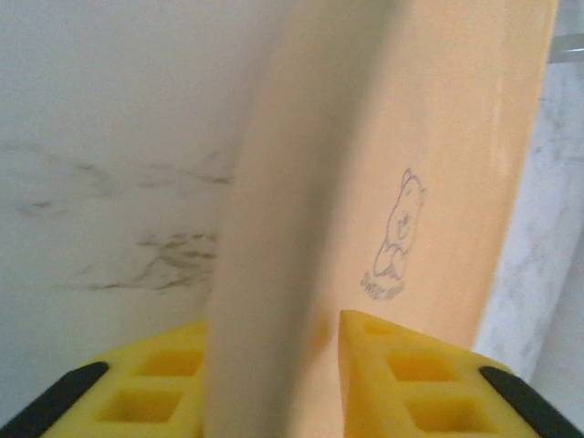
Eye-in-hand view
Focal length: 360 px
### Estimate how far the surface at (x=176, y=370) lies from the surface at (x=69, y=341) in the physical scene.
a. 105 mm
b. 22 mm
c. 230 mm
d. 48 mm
b.

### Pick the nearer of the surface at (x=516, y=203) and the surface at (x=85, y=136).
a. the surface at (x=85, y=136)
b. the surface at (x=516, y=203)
a.

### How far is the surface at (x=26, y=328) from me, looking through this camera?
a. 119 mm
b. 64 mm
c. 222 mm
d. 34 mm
b.

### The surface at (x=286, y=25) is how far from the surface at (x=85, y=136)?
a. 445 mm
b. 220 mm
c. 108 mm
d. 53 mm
d.

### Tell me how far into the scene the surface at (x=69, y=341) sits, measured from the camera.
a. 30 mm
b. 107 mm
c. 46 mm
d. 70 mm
d.

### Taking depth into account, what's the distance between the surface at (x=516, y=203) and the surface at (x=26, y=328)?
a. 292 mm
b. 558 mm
a.

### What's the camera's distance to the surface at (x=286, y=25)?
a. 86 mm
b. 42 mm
a.

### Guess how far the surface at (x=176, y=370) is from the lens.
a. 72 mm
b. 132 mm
a.

